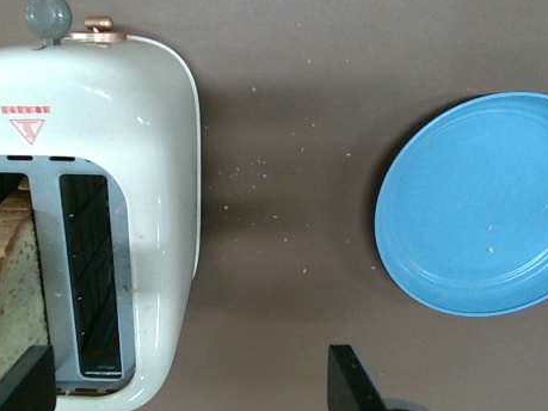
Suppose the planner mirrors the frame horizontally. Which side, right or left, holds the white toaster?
right
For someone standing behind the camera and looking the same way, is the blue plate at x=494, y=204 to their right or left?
right
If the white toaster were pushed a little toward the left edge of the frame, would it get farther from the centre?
yes
